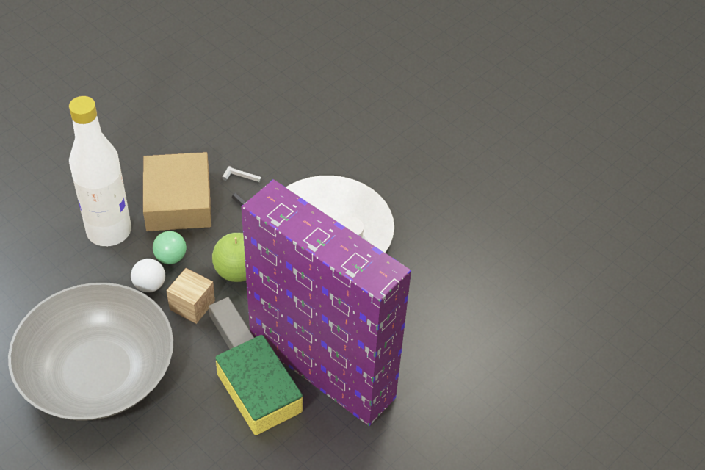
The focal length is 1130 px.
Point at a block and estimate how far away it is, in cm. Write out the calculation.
Pixel: (191, 295)
Opposite edges: (180, 314), (201, 276)
Span in the image = sqrt((201 - 180)^2 + (314 - 276)^2) = 43 px
True span ≈ 5.5 cm
Depth = focal length * true span / span in the image = 1130 * 5.5 / 43 = 144.5 cm
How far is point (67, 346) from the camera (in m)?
1.385
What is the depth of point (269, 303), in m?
1.308
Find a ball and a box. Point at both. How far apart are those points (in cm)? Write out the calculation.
Ball: pixel (169, 247), depth ≈ 144.5 cm
Box: pixel (176, 192), depth ≈ 150.0 cm
Difference in the image plane ≈ 7.4 cm
Depth difference = 150.0 - 144.5 = 5.5 cm
Total distance = sqrt(difference in the image plane^2 + depth difference^2) = sqrt(7.4^2 + 5.5^2) = 9.2 cm
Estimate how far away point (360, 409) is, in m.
1.320
